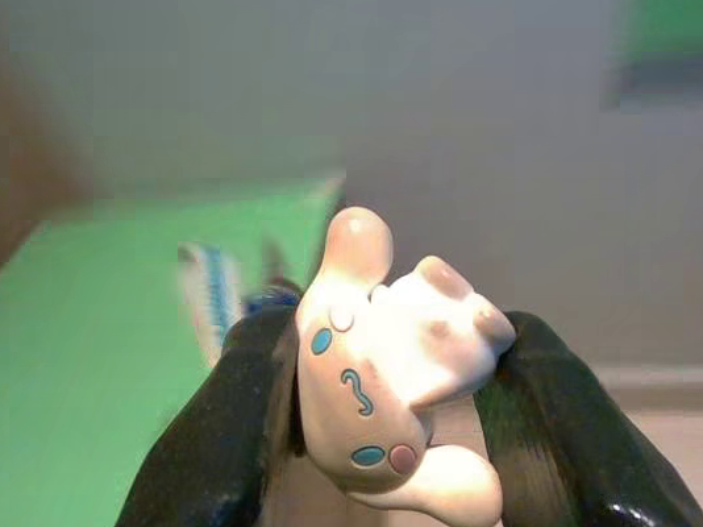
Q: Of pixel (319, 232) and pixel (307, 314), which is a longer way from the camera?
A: Pixel (319, 232)
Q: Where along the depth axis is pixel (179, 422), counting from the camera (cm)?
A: 6.3 cm
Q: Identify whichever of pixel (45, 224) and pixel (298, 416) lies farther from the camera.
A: Pixel (45, 224)
